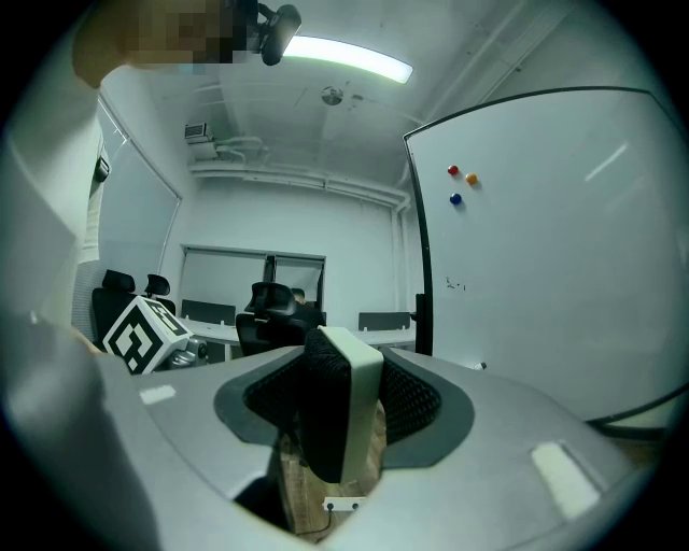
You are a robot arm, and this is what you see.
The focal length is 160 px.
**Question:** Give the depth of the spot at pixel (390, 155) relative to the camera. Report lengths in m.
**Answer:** 2.450 m.

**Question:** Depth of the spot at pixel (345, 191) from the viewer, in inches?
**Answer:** 90.8 in.

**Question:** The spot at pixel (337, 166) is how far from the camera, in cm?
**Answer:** 255.8 cm.

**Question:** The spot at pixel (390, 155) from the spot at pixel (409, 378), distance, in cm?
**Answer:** 324.8 cm.

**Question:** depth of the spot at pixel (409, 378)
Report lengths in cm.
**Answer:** 6.1 cm.

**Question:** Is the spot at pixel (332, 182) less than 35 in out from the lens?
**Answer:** No.

